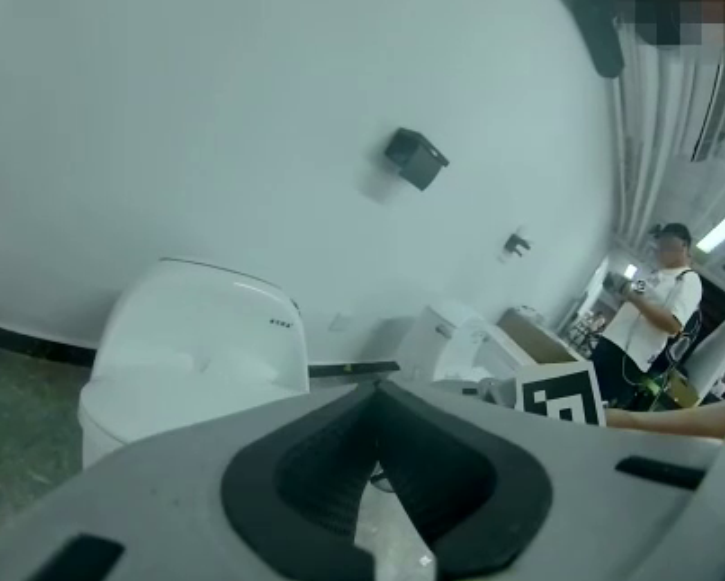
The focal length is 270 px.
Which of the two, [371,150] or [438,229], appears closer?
[371,150]

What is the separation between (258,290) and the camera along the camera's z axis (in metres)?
0.524

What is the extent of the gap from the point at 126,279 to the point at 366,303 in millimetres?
855

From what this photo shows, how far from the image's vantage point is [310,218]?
780 millimetres

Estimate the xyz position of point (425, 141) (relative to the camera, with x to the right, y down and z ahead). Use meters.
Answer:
(0.180, -0.419, 0.685)

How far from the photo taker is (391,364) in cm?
160.3

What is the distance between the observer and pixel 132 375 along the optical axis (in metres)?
0.383

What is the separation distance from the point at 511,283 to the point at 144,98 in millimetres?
2234

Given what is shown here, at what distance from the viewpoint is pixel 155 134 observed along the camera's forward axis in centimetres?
44.8

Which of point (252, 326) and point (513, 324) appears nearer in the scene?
point (252, 326)

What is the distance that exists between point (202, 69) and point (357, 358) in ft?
4.302

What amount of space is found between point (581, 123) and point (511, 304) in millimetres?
1527

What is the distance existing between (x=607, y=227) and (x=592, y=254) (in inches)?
17.43

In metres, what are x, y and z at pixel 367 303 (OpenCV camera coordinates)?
(0.023, 0.055, 1.162)

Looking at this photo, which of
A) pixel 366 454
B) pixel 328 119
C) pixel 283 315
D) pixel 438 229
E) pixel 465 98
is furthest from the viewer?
pixel 438 229

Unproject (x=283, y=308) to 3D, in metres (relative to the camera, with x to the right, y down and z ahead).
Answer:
(-0.165, 0.040, 0.560)

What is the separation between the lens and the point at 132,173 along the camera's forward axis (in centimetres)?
47.1

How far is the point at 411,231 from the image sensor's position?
103.0 centimetres

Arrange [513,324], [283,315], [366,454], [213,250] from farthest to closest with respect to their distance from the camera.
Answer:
[513,324]
[213,250]
[283,315]
[366,454]

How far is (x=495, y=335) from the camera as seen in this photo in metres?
1.792

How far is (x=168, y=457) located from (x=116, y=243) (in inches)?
29.68

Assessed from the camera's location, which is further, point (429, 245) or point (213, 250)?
point (429, 245)

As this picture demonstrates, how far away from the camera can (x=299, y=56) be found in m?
0.486
